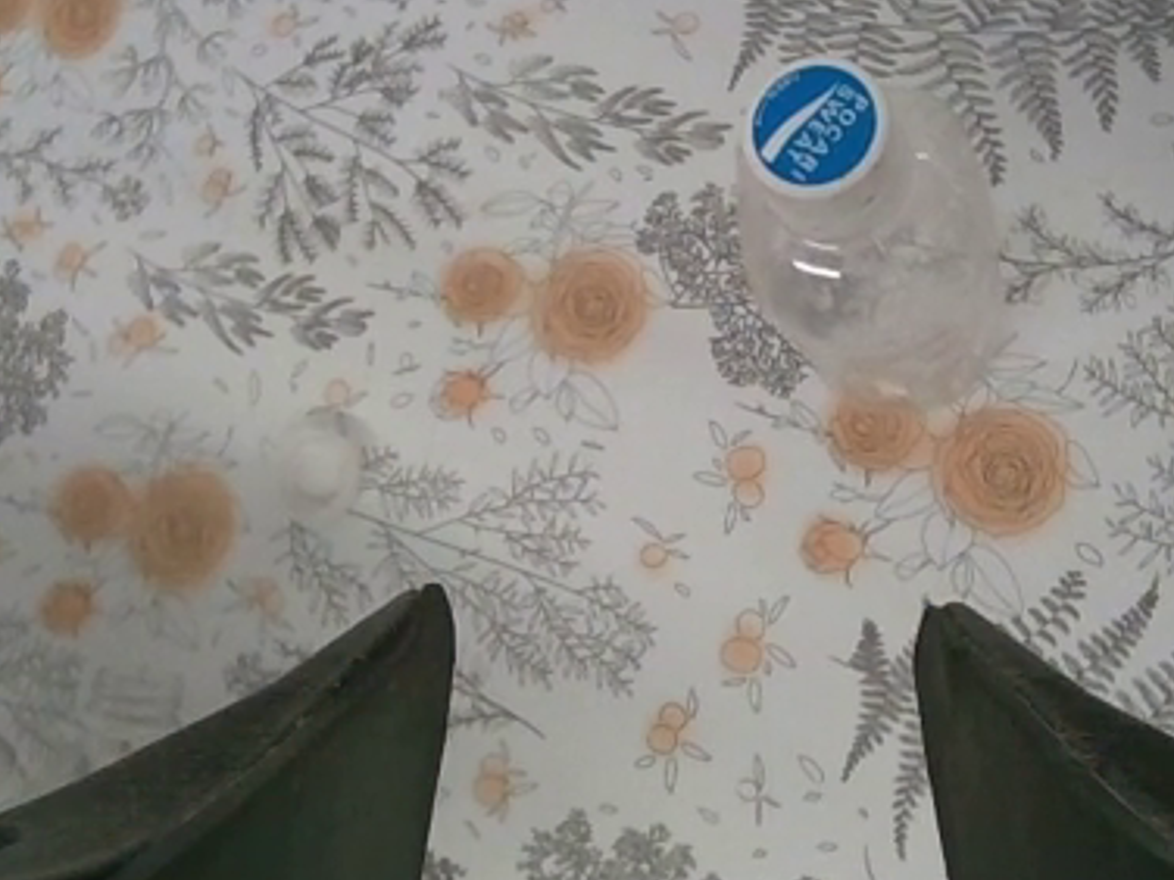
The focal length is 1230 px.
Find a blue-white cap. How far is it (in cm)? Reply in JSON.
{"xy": [819, 126], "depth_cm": 23.6}
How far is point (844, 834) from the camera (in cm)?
37.3
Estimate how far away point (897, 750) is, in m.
0.37
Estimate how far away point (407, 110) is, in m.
0.45
